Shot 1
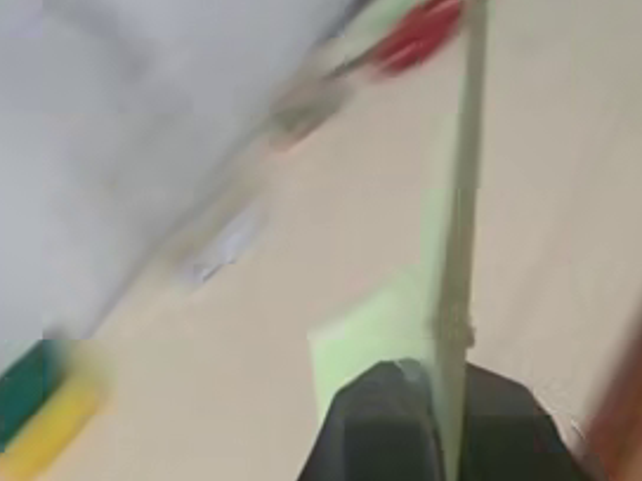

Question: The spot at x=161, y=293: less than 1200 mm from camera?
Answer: yes

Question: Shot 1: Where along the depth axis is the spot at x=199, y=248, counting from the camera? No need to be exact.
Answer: roughly 638 mm

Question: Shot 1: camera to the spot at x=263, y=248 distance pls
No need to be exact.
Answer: roughly 606 mm

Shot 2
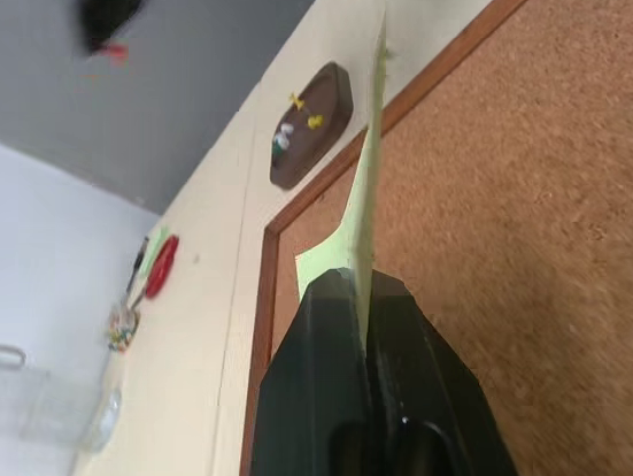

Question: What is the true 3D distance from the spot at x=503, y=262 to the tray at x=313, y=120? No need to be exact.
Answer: roughly 229 mm

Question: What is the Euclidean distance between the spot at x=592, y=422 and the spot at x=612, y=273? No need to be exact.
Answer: roughly 37 mm

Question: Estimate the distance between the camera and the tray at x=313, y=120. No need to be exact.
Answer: roughly 340 mm

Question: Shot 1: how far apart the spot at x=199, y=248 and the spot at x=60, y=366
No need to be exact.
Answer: roughly 121 mm

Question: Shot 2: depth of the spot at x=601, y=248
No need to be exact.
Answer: roughly 118 mm

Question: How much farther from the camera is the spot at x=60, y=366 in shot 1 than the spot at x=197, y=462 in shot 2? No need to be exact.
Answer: 300 mm

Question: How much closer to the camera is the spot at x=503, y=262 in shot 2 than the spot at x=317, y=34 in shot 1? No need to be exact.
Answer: 761 mm

